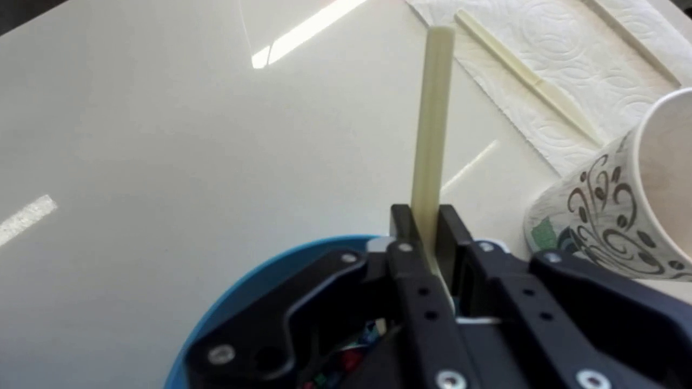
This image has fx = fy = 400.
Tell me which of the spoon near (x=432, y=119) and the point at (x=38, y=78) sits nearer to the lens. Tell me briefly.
Should be the spoon near (x=432, y=119).
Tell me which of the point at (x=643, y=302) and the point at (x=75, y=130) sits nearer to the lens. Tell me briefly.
Should be the point at (x=643, y=302).
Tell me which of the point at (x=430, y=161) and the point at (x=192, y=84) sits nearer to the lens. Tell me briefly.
Should be the point at (x=430, y=161).
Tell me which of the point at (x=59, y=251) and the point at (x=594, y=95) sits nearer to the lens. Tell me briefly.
Should be the point at (x=59, y=251).
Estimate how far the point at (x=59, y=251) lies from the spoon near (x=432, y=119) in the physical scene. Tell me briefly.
Roughly 231 millimeters.
